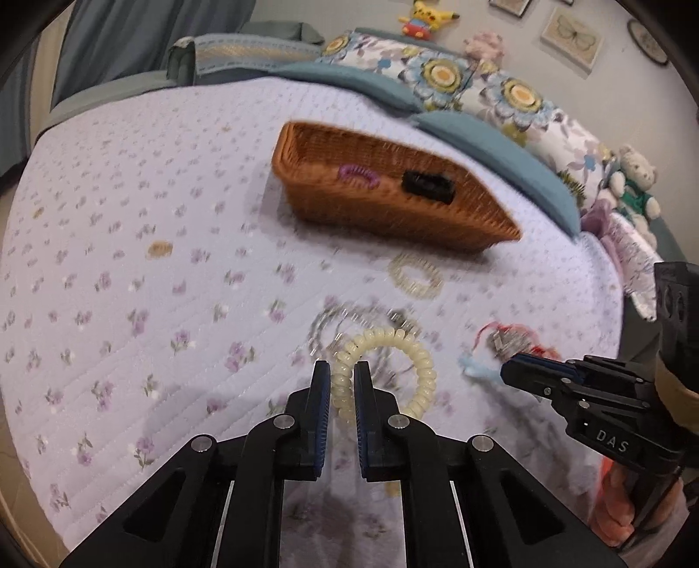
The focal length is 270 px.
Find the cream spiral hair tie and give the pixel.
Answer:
(395, 369)

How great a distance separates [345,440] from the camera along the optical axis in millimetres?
132

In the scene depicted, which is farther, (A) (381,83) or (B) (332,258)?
(A) (381,83)

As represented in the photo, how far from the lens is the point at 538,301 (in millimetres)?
289

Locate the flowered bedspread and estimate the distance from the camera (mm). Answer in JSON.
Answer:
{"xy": [130, 261], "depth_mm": 156}

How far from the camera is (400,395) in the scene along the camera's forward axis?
16.0 cm

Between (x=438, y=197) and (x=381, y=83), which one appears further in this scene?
(x=381, y=83)

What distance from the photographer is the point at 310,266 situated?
21.2 centimetres

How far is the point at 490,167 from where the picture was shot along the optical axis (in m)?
0.66

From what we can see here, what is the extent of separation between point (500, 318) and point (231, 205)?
29.2 cm

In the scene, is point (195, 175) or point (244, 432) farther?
point (195, 175)

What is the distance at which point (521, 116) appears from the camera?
64.2 centimetres

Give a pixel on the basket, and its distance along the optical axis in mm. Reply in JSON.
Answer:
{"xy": [393, 205], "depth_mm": 214}

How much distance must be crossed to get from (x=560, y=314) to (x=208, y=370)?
412mm

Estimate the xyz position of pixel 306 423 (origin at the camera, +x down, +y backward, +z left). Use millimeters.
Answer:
(39, -78, 12)

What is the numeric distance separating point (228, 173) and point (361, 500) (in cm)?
33.4

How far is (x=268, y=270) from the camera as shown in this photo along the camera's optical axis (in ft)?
0.64

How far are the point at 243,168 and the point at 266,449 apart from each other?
326mm

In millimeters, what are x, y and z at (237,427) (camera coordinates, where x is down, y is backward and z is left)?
(66, -119, 54)

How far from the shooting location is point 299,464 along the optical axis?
0.06m
